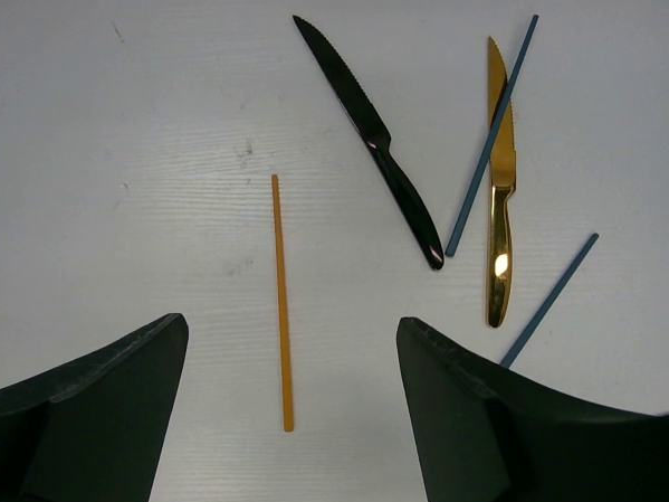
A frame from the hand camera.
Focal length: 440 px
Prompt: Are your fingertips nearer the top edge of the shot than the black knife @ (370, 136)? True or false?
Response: False.

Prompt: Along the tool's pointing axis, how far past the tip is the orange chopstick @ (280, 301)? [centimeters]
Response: 10.8 cm ahead.

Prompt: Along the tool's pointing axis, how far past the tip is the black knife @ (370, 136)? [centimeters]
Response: 20.1 cm ahead.

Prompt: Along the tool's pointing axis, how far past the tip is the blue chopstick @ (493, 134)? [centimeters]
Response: 20.4 cm ahead.

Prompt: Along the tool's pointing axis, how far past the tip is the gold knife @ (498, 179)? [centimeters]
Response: 17.8 cm ahead.

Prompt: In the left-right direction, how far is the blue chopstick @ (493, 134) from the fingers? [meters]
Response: 0.142 m right to line up with the blue chopstick @ (493, 134).

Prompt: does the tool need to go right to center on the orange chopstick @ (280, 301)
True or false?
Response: false

